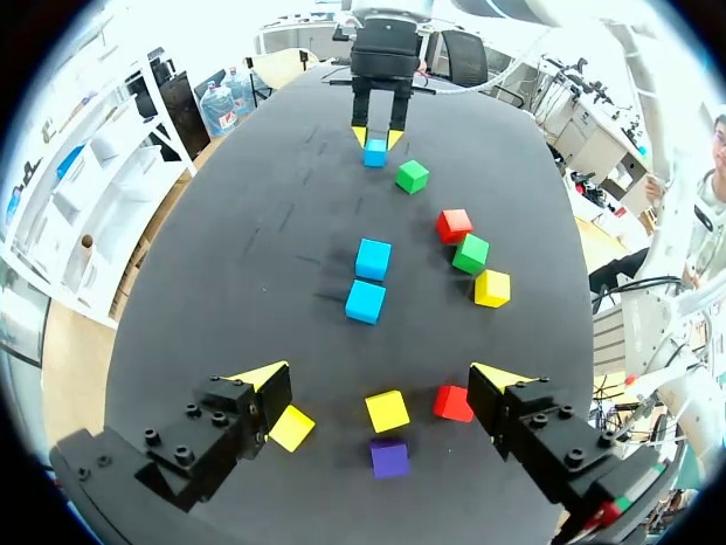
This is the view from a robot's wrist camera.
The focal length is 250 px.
In this photo, of the yellow cube @ (x=294, y=429) and the spot at pixel (x=538, y=261), the more distant one is the spot at pixel (x=538, y=261).
The spot at pixel (x=312, y=136) has a depth from the camera of thirty-seven centimetres.
Along the camera's viewing axis, the spot at pixel (x=544, y=166) is thirty-eight centimetres out.
The z-distance from the camera to the spot at pixel (x=350, y=193) is thirty-one centimetres.
The distance between the lens and the spot at pixel (x=414, y=329) is twenty-four centimetres.
